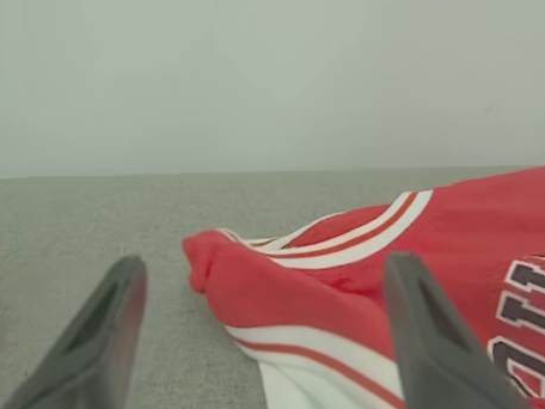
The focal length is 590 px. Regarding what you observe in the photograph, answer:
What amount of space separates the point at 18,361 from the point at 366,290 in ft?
0.530

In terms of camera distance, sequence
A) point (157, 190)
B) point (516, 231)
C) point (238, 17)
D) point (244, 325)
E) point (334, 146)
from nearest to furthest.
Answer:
point (244, 325) < point (516, 231) < point (157, 190) < point (238, 17) < point (334, 146)

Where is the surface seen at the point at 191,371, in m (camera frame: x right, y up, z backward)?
(-0.035, -0.073, -0.247)

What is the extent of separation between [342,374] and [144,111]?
1.383 feet

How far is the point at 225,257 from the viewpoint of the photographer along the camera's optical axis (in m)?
0.241

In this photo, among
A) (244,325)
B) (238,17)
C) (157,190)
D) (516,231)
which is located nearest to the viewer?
(244,325)

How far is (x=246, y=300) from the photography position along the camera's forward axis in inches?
9.42

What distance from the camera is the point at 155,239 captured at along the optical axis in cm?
34.2

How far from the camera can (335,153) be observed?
2.022ft

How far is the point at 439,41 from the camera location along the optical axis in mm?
578

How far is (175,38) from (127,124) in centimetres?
9.6

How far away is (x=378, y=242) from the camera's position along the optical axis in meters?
0.284

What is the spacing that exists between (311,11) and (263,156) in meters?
0.146

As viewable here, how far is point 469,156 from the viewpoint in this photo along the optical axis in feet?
2.068

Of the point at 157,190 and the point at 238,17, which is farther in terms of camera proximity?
the point at 238,17

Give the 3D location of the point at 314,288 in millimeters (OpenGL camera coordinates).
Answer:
(17, -34, -228)

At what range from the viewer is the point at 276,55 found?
0.568m

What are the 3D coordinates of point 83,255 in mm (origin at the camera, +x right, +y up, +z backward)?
(-108, -29, -330)

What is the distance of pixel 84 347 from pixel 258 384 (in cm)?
16.6

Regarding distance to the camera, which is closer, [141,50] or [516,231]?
[516,231]

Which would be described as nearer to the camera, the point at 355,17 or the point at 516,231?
the point at 516,231

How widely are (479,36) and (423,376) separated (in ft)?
1.833

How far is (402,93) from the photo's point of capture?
59.6cm
